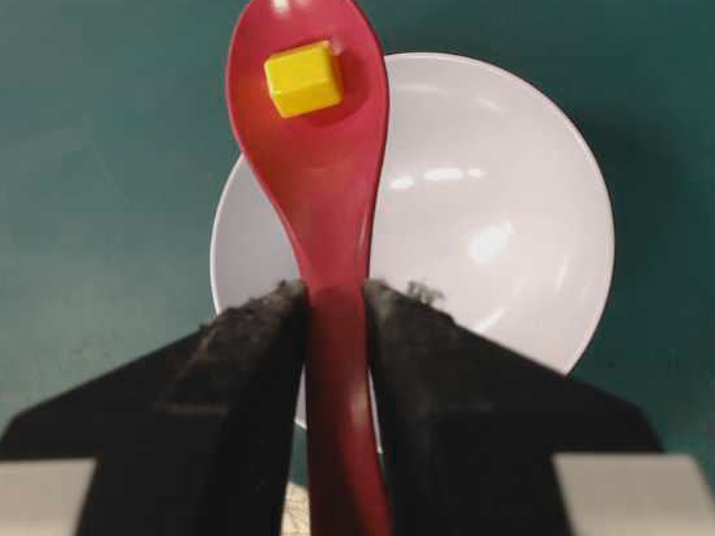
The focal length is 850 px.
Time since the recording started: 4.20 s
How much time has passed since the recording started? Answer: 4.20 s
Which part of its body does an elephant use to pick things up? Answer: Its trunk
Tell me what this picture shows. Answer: The picture shows a gripper holding a red spoon with a yellow block in it over a white bowl on a green surface.
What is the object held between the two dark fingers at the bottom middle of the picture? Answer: It is a red spoon.
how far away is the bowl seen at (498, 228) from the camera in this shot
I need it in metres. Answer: ~0.356 metres
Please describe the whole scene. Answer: A gripper with two black fingers is holding a red spoon that has a small yellow block in it. Behind the spoon is a round white bowl on a dark green surface.
